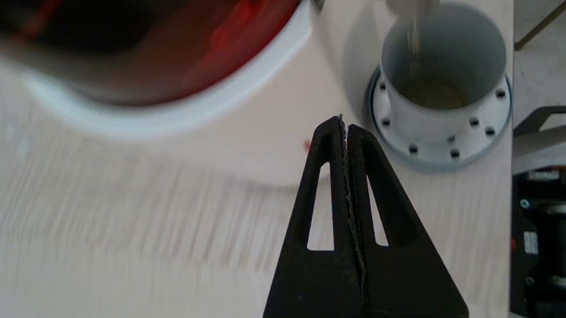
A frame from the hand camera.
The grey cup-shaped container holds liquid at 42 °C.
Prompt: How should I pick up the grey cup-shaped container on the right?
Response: Keep it upright and grip it gently by its sides, in case there is something inside.

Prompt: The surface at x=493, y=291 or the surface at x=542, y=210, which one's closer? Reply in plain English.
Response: The nearer to the camera, of the surface at x=542, y=210 and the surface at x=493, y=291, is the surface at x=493, y=291.

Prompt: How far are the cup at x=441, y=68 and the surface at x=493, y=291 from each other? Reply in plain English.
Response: Between the cup at x=441, y=68 and the surface at x=493, y=291, the distance is 20.3 centimeters.

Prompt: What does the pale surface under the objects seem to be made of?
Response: It looks like light wood or a wood-effect laminate.

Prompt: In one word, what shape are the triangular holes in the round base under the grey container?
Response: Round

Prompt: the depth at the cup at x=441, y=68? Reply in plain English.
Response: Judging by eye, the cup at x=441, y=68 is 31.6 centimeters from the camera.

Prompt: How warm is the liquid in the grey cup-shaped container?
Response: It is 42 °C.

